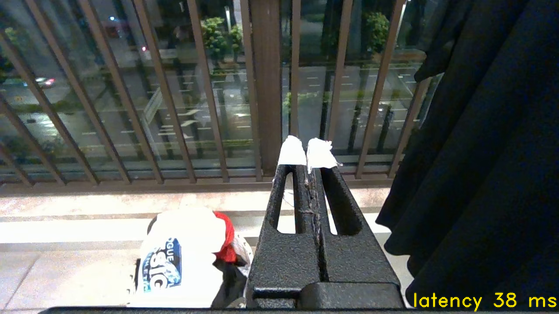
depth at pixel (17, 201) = 111.5 cm
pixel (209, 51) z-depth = 77.2 cm
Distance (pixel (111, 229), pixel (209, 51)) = 90.6 cm
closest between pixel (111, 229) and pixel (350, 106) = pixel (350, 106)
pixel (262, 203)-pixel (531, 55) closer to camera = pixel (531, 55)
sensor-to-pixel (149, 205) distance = 108.4 cm
